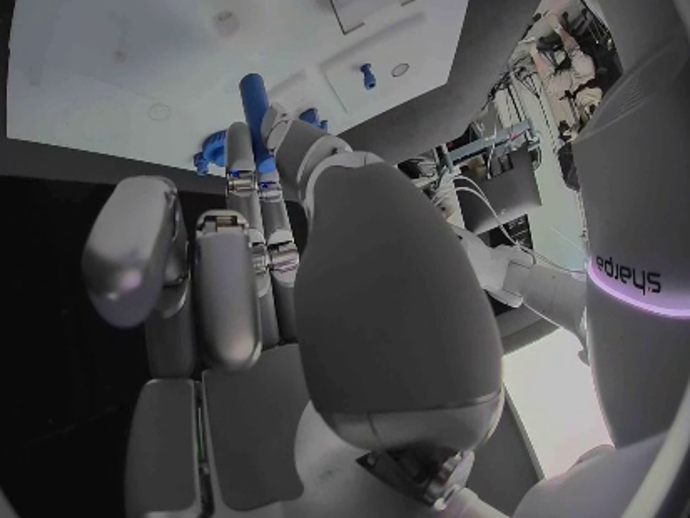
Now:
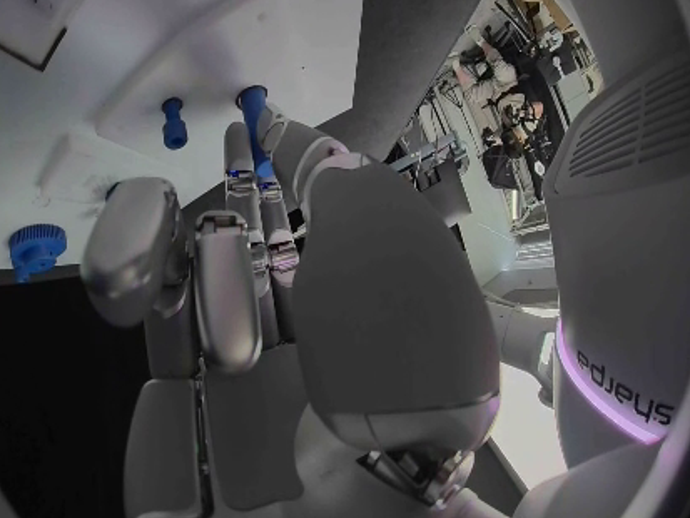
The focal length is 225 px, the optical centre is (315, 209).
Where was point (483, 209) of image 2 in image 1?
[554, 206]
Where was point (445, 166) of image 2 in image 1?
[518, 154]
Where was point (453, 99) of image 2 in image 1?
[531, 86]
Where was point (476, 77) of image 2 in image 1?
[555, 66]
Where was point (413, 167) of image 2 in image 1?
[486, 152]
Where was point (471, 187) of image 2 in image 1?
[544, 181]
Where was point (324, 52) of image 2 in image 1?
[438, 48]
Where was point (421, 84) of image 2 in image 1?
[495, 71]
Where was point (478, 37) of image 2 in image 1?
[556, 24]
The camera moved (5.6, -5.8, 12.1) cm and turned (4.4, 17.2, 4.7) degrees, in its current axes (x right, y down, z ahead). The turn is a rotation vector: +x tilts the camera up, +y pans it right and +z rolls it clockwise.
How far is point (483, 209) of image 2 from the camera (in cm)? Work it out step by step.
In image 1: (554, 206)
Lens distortion: too large to triangulate
Depth by eye ~ 277.2 cm
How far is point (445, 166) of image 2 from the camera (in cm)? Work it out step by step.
In image 1: (518, 154)
Lens distortion: too large to triangulate
Depth by eye ~ 131.3 cm
